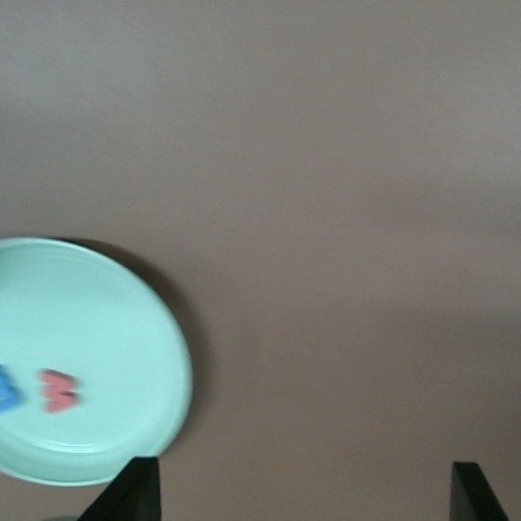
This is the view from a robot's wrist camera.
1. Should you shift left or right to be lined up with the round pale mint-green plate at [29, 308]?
Left
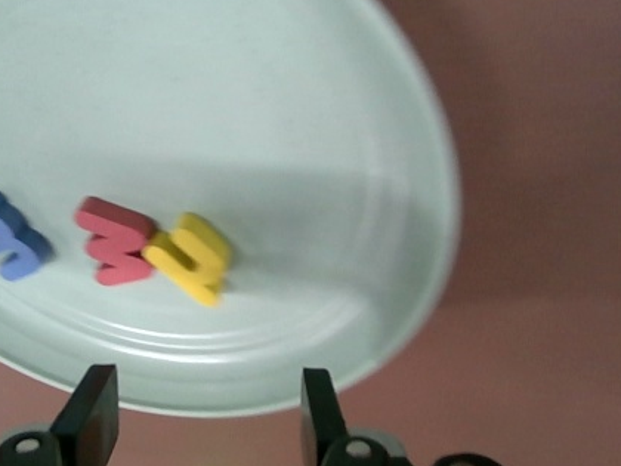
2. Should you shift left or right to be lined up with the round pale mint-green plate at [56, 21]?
Left
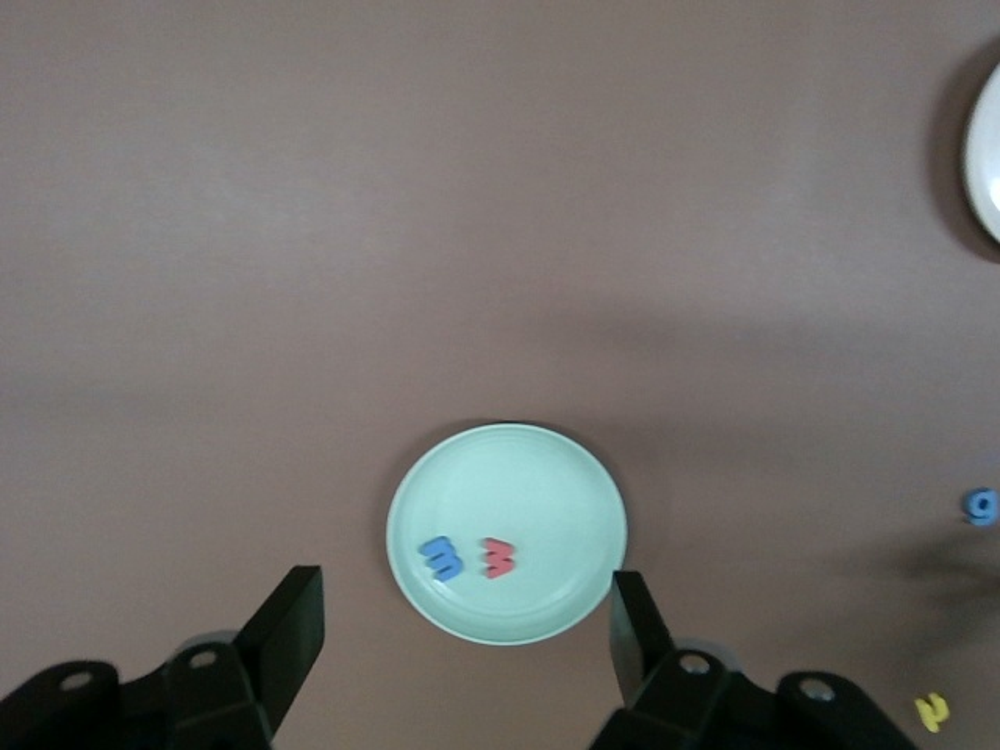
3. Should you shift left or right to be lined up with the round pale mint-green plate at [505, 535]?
Right
